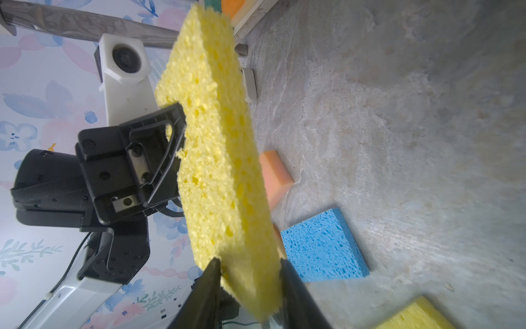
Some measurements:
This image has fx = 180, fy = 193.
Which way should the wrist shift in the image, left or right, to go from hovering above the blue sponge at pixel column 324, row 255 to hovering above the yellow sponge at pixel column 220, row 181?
left
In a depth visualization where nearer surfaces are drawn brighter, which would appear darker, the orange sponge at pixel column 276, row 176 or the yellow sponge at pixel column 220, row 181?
the orange sponge
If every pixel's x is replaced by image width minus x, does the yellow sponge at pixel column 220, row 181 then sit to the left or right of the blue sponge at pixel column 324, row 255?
right
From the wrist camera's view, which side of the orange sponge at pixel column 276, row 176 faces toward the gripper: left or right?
left
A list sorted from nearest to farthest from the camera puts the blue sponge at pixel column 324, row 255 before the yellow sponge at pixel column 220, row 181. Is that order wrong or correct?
wrong
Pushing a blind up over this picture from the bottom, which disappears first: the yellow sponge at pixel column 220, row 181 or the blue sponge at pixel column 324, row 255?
the blue sponge
